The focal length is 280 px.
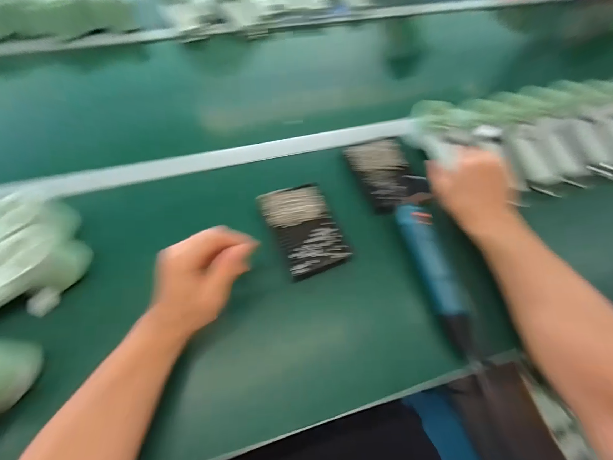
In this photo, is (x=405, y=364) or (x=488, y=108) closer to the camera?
(x=405, y=364)

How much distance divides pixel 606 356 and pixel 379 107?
1064 millimetres

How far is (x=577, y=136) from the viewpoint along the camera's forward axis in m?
0.529

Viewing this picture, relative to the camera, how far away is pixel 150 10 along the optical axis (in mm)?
685

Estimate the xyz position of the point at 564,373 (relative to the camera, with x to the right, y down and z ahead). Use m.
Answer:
(0.282, 0.156, 0.310)

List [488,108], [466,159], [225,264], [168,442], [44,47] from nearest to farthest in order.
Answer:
1. [225,264]
2. [168,442]
3. [466,159]
4. [488,108]
5. [44,47]

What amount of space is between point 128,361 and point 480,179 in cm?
50.4

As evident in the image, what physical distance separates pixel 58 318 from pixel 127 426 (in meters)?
0.191

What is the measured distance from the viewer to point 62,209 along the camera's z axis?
33.7cm

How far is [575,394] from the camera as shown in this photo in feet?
0.984

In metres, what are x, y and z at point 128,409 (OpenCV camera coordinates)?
(-0.170, 0.172, 0.272)

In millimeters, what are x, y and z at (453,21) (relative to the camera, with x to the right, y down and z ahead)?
(582, -825, 1126)

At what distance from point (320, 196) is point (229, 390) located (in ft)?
0.991

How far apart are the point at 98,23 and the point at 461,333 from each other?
3.273ft

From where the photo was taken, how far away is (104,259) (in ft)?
1.306

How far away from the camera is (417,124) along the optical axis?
506mm

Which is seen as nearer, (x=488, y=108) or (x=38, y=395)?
(x=38, y=395)

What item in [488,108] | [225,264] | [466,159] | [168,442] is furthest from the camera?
[488,108]

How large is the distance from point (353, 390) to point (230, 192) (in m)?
0.398

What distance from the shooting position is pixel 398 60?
53.78 inches

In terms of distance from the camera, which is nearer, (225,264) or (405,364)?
(225,264)

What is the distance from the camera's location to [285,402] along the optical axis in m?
0.407

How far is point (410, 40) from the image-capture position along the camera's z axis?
126.8cm
